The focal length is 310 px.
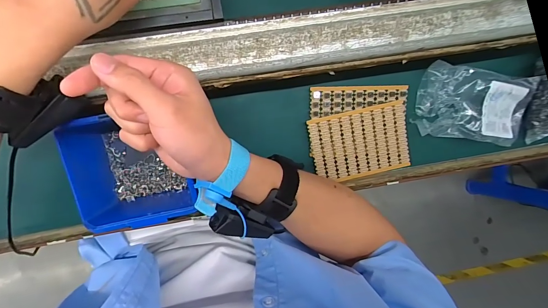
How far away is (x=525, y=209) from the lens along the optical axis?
3.947 ft

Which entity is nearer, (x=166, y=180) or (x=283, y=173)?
(x=283, y=173)

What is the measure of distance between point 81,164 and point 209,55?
0.632 ft

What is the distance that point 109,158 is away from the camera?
1.203ft

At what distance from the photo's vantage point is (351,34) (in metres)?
0.312

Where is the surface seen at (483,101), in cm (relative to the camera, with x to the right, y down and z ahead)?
(27.2, -6.9, 39.8)

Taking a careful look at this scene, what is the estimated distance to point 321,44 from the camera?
310 mm

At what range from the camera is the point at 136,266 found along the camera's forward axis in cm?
27.8

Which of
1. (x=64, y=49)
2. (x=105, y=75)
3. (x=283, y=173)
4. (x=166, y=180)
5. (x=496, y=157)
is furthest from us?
(x=496, y=157)

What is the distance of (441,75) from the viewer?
0.387 meters

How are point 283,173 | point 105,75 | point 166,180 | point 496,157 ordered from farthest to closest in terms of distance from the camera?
point 496,157 → point 166,180 → point 283,173 → point 105,75

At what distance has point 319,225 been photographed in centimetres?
32.0

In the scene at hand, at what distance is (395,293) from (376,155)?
6.80 inches

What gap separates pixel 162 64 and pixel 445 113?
0.347m

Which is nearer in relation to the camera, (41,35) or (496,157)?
(41,35)

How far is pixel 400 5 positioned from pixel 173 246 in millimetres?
405

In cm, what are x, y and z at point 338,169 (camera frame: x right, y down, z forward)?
(8.4, 2.0, 39.7)

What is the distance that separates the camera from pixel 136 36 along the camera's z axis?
0.299 metres

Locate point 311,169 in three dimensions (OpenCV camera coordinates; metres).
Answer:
(0.048, 0.020, 0.394)

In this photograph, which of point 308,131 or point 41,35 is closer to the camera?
point 41,35

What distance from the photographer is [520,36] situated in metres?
0.339

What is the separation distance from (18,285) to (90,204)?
1.044 meters

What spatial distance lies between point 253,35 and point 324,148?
163 millimetres
